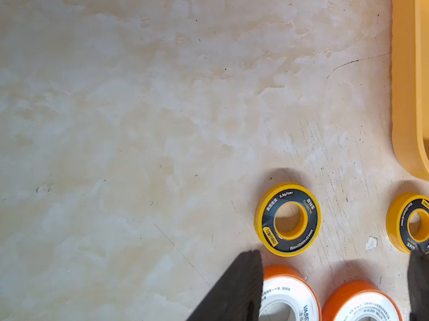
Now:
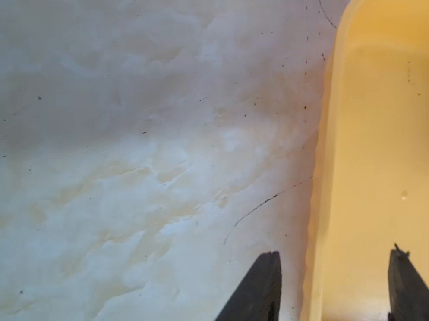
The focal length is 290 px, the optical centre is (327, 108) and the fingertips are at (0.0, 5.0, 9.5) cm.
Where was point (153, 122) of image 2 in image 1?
[295, 0]
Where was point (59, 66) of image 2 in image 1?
out of view
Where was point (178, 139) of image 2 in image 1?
[308, 13]
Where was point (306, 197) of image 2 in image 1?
[376, 67]
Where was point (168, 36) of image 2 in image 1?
out of view
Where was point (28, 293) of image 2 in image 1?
[228, 71]
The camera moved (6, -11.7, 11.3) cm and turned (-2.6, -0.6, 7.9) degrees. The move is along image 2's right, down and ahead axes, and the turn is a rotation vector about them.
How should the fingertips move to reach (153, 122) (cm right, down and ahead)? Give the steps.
Match in image 1: (295, 0)
Lens distortion: small, but non-square pixels can throw off triangulation
Depth by eye ≈ 17.2 cm
Right of the camera = (x - centre x) × depth / focal length = (153 - 327) × 17.2 / 290 = -10.3 cm
Down from the camera = (y - centre y) × depth / focal length = (122 - 108) × 17.2 / 290 = 0.8 cm
Offset = (right, down, depth) - fingertips = (-10.3, 0.8, 17.2) - (0.0, 5.0, 9.5) = (-10.3, -4.2, 7.7) cm
Between the fingers? no
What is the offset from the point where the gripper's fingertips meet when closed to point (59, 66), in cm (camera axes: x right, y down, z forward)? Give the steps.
Match in image 1: out of view, so can't triangulate
Depth by eye ≈ 16.2 cm
Right of the camera = (x - centre x) × depth / focal length = (59 - 327) × 16.2 / 290 = -15.0 cm
Down from the camera = (y - centre y) × depth / focal length = (66 - 108) × 16.2 / 290 = -2.3 cm
Offset = (right, down, depth) - fingertips = (-15.0, -2.3, 16.2) - (0.0, 5.0, 9.5) = (-15.0, -7.3, 6.7) cm
Between the fingers? no
